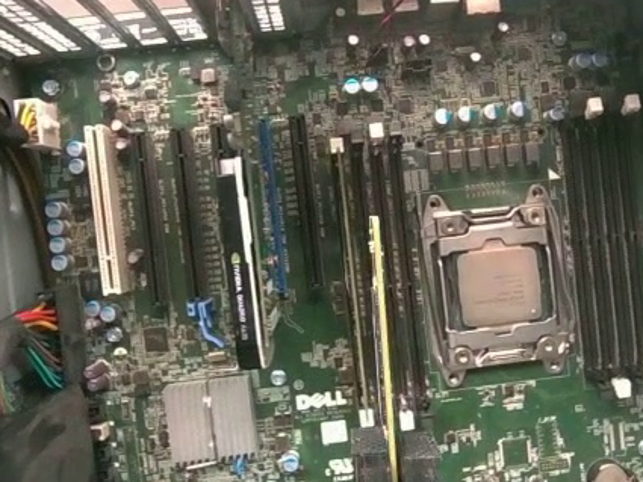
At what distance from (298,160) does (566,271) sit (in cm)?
15.6

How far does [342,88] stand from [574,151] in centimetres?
12.9

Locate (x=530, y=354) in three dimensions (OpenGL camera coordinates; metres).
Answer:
(0.112, -0.061, -0.316)

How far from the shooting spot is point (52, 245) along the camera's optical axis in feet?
1.02

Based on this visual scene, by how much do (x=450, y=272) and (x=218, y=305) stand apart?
0.406 feet

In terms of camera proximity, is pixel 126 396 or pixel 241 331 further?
pixel 126 396

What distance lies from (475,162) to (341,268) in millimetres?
90

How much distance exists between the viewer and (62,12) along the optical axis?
0.847 feet

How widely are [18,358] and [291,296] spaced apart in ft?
0.43

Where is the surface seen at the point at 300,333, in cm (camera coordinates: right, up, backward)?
(-1.1, -4.9, -32.2)

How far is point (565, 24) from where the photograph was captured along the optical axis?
316 millimetres

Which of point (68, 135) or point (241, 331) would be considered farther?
point (68, 135)

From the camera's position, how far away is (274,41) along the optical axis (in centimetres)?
31.8

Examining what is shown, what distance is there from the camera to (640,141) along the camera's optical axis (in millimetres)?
317

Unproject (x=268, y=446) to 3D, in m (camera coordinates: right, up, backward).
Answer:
(-0.028, -0.110, -0.324)

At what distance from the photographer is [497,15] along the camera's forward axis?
31.3 cm

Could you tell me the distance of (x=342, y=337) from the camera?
0.32 meters

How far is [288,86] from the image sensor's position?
12.52 inches

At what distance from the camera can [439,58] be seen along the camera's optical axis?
31.7 centimetres

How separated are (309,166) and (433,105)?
75 mm
